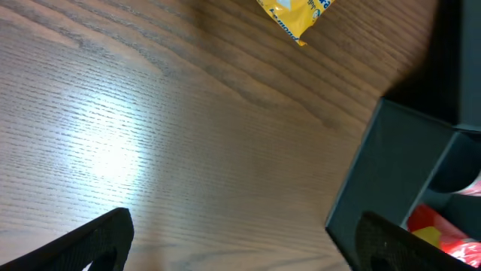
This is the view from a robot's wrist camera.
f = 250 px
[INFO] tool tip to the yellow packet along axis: 12.6 cm
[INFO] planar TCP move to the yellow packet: 4.0 cm right; 7.4 cm up
